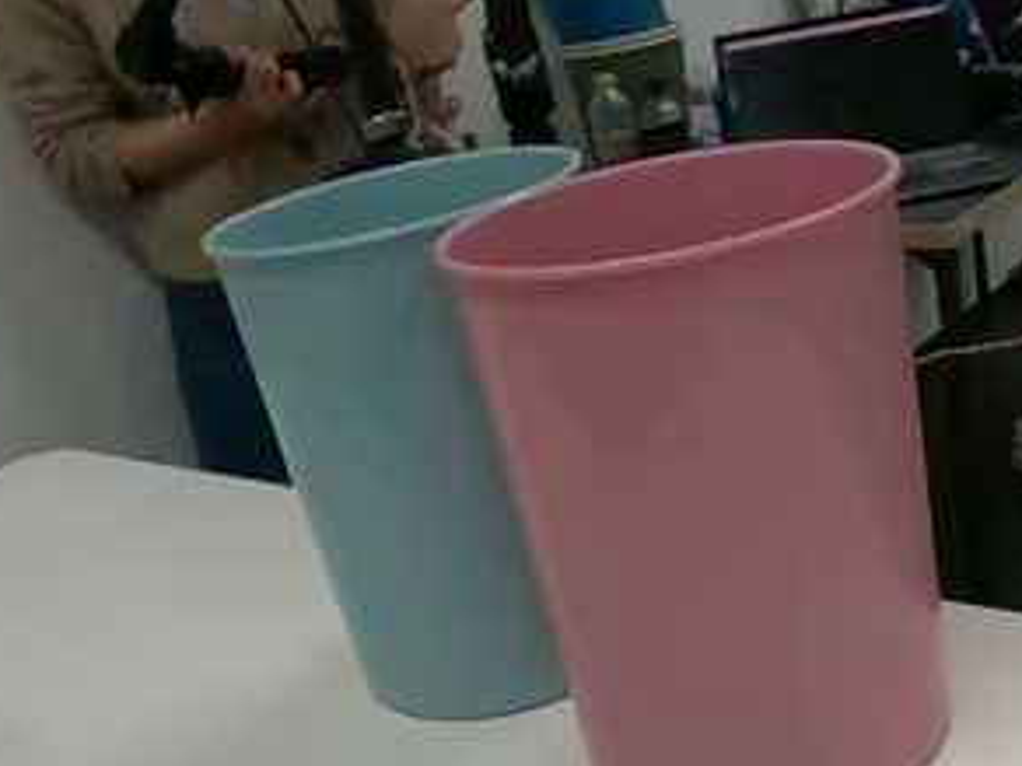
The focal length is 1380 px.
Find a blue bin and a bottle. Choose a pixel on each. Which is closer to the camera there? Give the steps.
Blue bin: at (365, 372), depth ~ 53.2 cm
Bottle: at (610, 124), depth ~ 163.8 cm
Compare the depths: 53.2 < 163.8
Answer: blue bin
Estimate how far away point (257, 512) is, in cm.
88.3
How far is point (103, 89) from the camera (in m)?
1.521
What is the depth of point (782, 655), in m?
0.467
